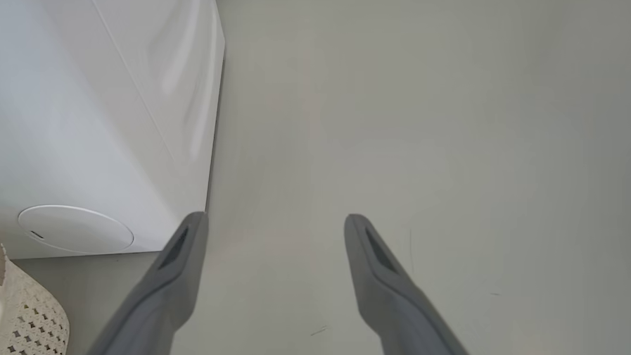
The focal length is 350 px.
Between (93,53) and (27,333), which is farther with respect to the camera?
(27,333)

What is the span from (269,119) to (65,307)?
1.073ft

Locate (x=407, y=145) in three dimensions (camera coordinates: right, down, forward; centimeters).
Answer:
(11.0, -3.9, 43.3)

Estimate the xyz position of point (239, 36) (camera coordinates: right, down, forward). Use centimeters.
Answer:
(-13.6, -25.6, 59.7)

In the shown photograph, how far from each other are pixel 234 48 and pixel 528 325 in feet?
1.76

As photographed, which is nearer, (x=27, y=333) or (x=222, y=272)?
(x=27, y=333)

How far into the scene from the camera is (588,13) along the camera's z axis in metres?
0.58

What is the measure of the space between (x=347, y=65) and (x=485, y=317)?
37.7 centimetres

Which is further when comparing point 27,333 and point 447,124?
point 447,124

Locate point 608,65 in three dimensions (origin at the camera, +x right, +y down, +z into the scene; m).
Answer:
(0.393, -0.151, 0.499)

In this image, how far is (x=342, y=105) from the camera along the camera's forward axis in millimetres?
481

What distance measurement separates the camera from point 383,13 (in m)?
0.62

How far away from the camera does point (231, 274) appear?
34.0 cm

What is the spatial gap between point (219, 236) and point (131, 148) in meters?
0.17

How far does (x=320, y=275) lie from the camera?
0.34 m

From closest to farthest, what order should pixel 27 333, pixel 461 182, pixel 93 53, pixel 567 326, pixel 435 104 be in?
pixel 93 53
pixel 27 333
pixel 567 326
pixel 461 182
pixel 435 104

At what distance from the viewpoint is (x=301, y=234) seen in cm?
36.5

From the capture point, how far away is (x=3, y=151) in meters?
0.20

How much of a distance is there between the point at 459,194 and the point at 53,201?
391 millimetres

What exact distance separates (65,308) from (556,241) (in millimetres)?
486

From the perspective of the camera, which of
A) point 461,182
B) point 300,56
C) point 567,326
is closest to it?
point 567,326

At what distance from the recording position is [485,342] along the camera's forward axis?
0.986 ft

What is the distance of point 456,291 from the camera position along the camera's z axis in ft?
1.07
